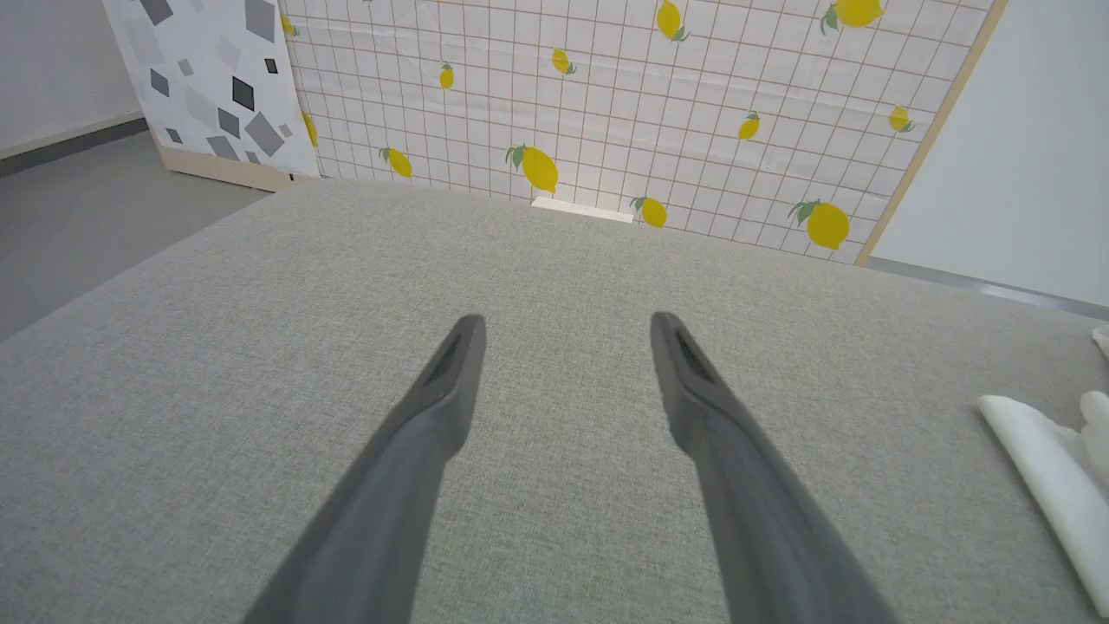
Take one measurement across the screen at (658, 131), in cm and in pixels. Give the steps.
Actual size ≈ 123.4 cm
Edge pixels: (317, 131), (925, 131)
Apparent size = 925 - 317 = 608 px
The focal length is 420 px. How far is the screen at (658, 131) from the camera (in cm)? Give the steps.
Depth = focal length × actual size / apparent size = 420 × 123.4 / 608 = 85.2 cm
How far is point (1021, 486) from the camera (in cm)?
19.5
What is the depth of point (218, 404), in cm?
20.4
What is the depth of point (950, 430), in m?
0.220
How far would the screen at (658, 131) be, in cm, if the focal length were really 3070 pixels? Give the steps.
Depth = focal length × actual size / apparent size = 3070 × 123.4 / 608 = 623.1 cm
